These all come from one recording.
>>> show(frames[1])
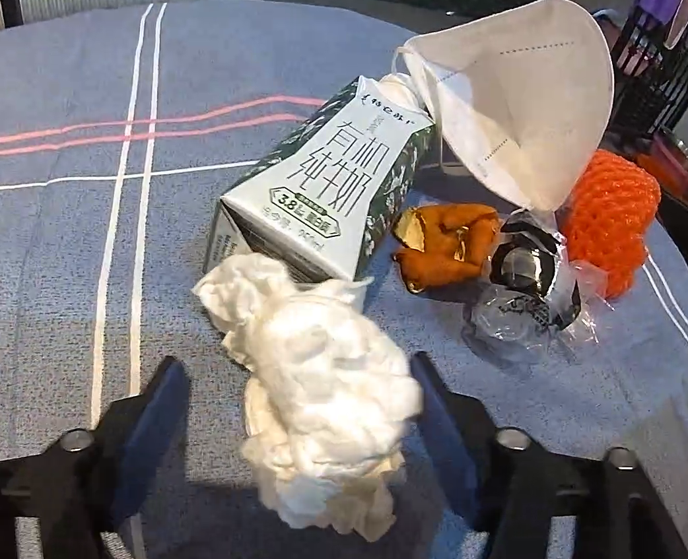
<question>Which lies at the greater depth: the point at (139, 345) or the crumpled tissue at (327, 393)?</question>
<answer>the point at (139, 345)</answer>
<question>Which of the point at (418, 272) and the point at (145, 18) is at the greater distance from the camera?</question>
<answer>The point at (145, 18) is further.</answer>
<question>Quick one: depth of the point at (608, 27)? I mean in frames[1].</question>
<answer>The camera is 1092 millimeters from the point at (608, 27).</answer>
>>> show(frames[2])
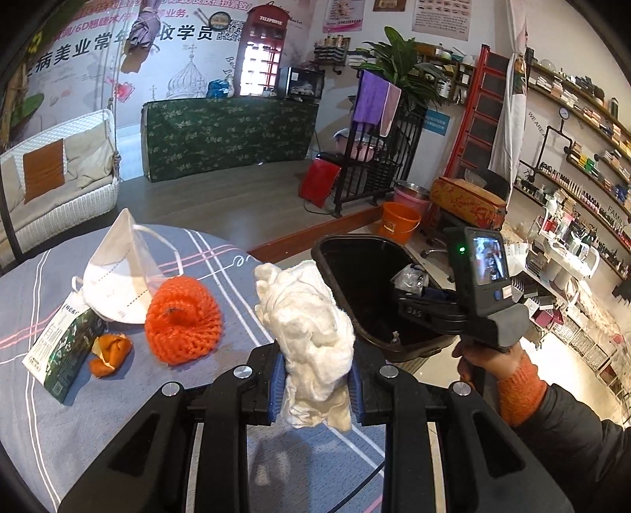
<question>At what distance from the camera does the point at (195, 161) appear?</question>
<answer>Around 1855 millimeters.</answer>
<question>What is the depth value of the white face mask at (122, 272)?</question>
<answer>It's about 215 millimeters away.</answer>
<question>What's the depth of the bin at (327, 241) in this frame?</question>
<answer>479 millimeters.</answer>
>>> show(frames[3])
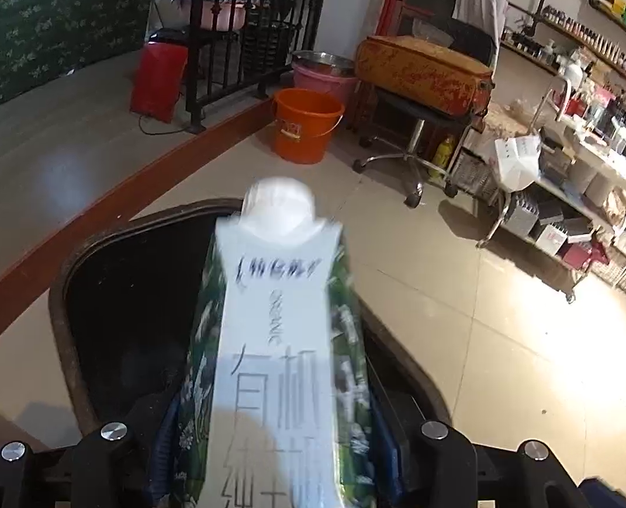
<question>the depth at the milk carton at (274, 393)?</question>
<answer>78 millimeters or so.</answer>
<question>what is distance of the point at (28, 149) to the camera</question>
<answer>Approximately 1045 millimeters.</answer>
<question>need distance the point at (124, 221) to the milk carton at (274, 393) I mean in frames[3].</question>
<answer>It's about 1169 millimeters.</answer>
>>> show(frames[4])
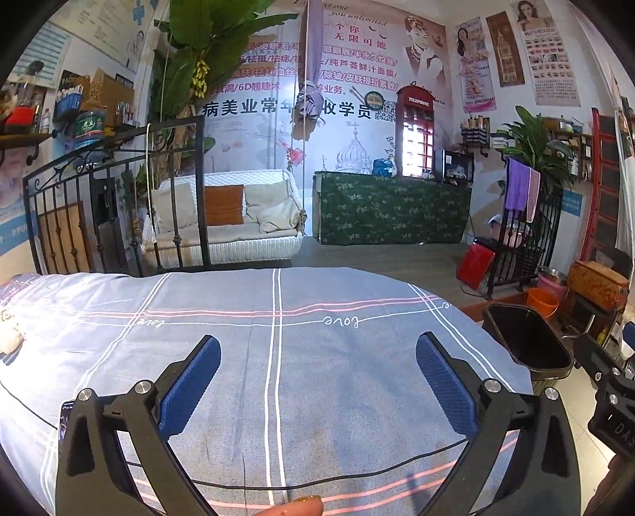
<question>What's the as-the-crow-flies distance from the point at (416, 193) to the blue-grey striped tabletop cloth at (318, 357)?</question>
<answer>About 2514 millimeters, straight-line.</answer>
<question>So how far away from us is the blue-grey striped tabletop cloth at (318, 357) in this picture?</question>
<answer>Approximately 340 millimeters.</answer>
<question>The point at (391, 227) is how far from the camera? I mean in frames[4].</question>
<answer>Depth: 2476 millimeters.</answer>
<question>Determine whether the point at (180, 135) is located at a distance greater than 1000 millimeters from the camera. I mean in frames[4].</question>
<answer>Yes</answer>
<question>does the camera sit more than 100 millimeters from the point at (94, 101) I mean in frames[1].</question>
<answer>Yes</answer>
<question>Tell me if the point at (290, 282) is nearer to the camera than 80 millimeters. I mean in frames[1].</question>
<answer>No</answer>
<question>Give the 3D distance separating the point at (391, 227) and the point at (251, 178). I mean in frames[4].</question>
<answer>Looks like 1491 millimeters.</answer>
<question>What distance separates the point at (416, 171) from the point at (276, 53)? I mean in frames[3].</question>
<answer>approx 919 millimeters</answer>
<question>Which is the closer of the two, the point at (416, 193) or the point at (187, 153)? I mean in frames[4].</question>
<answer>The point at (187, 153), I think.</answer>
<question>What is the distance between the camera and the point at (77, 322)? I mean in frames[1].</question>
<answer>Roughly 122 millimeters from the viewpoint.</answer>
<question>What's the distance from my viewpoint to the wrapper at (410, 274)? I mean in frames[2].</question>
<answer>Its depth is about 318 millimeters.</answer>
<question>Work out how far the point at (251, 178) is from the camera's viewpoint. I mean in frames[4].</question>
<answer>The camera is 1811 millimeters from the point at (251, 178).</answer>
